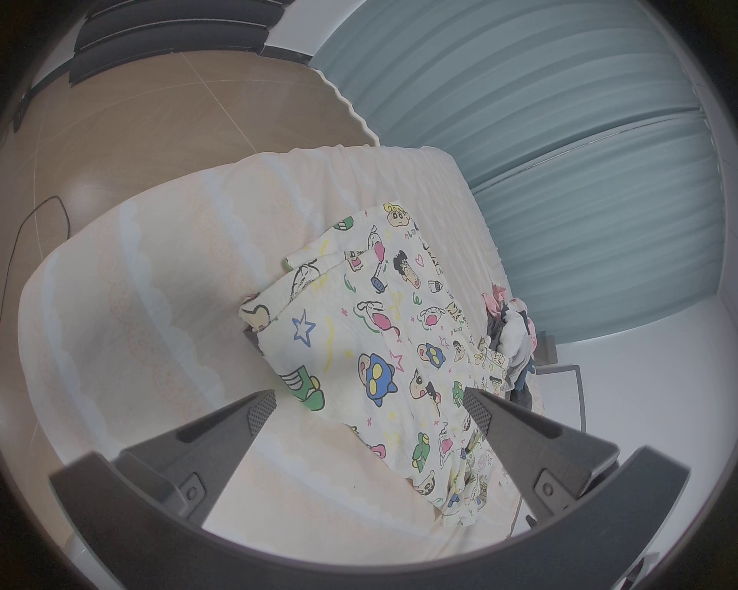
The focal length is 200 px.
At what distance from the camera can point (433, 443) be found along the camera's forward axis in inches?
8.40

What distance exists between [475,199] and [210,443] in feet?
5.191

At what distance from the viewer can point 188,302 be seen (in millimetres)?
103

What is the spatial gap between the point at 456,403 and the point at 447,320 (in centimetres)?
14.7

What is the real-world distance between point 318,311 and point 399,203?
24.5cm

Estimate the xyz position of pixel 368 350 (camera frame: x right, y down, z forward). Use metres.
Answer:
(0.000, 0.050, 0.174)

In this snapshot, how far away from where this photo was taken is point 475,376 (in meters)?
0.386

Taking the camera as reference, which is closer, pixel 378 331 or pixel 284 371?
pixel 284 371

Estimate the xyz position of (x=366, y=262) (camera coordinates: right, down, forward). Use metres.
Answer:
(-0.002, -0.034, 0.208)

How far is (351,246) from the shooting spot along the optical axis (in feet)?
0.695

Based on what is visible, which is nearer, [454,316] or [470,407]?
[470,407]

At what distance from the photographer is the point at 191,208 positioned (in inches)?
4.52

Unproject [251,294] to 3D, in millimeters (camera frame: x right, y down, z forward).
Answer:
(-86, -1, 135)

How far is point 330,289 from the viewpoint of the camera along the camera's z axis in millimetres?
164

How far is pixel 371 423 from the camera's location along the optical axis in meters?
0.153

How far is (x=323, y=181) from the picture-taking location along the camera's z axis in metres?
0.219

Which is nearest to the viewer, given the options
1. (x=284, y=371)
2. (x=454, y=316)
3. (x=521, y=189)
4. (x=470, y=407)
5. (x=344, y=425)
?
(x=470, y=407)

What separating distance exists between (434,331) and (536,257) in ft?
4.929

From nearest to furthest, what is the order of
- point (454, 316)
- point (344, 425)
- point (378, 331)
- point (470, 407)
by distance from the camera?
point (470, 407) < point (344, 425) < point (378, 331) < point (454, 316)

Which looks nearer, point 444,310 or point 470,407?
point 470,407

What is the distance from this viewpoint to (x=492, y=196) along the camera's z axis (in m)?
1.132

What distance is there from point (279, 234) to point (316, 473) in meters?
0.202

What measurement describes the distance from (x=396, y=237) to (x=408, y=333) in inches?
5.66
